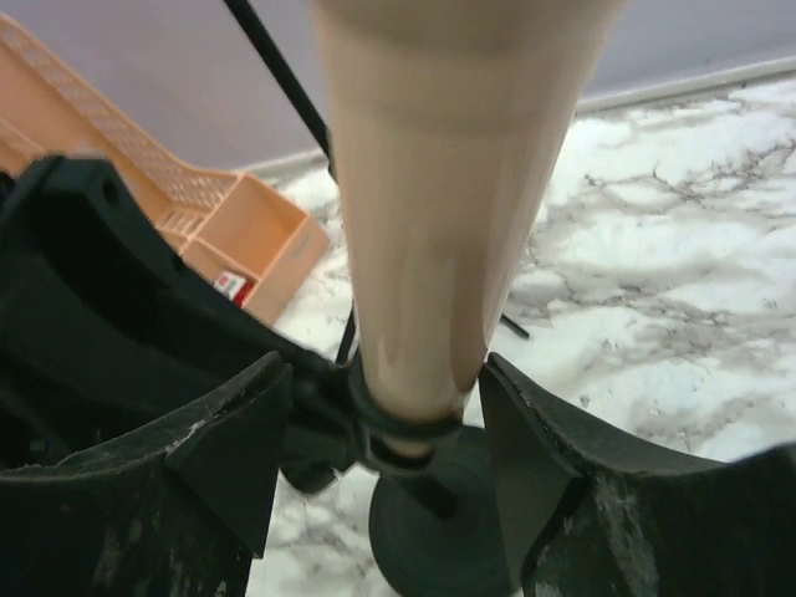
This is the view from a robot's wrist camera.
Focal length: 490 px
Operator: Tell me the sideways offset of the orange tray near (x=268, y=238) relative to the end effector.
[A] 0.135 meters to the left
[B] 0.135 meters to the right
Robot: [A]
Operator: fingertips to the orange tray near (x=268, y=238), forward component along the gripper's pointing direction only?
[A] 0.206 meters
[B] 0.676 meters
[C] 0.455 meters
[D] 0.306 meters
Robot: [D]
